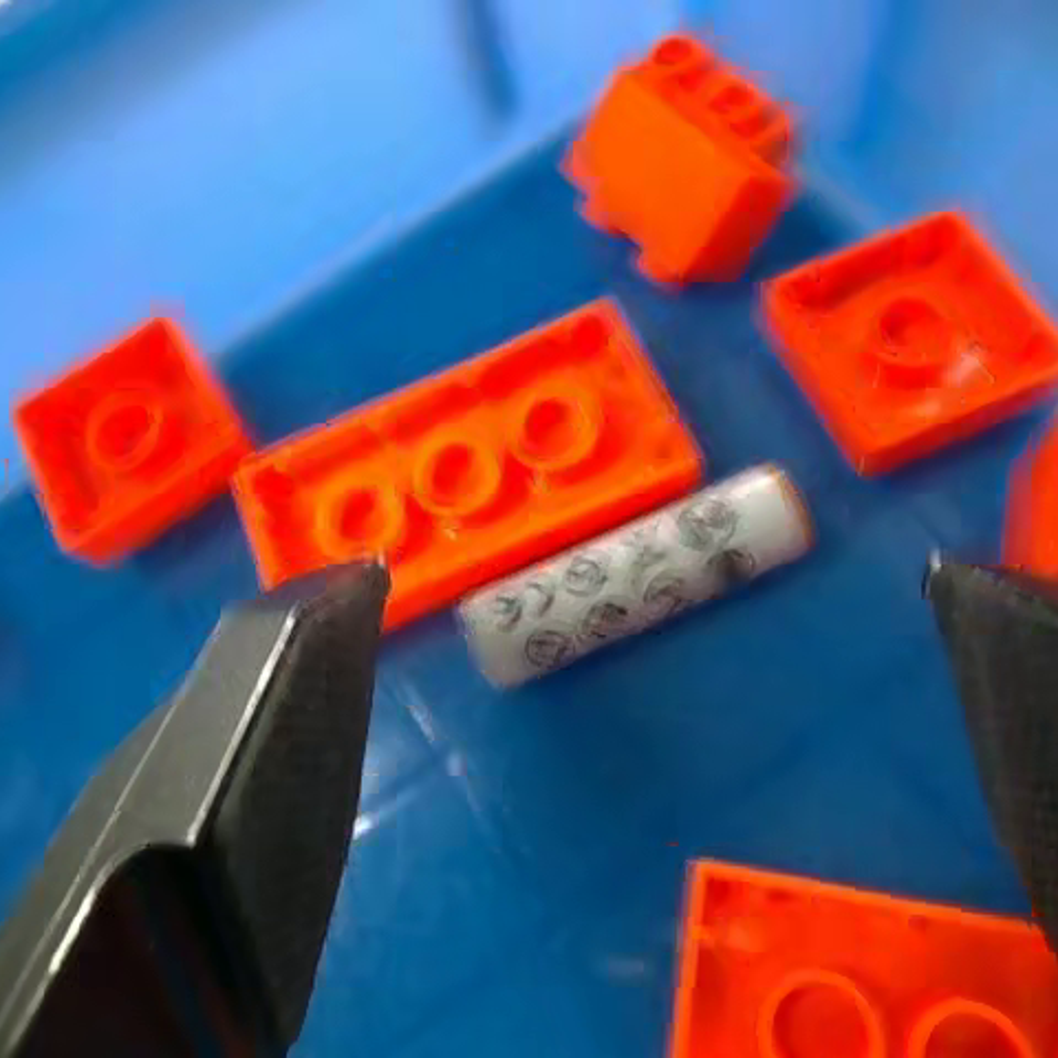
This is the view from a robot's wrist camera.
Whats the length of the silver battery The maximum extent of the silver battery is roughly 52 mm.
How far do you reckon the long three-stud brick is from the silver battery? The distance of the long three-stud brick from the silver battery is about 29 mm.
Tell me the actual length of the long three-stud brick. Physically, the long three-stud brick is about 65 mm in length.
How wide must the gripper open to fit around the silver battery? Side to side, the width of the silver battery is about 15 mm.
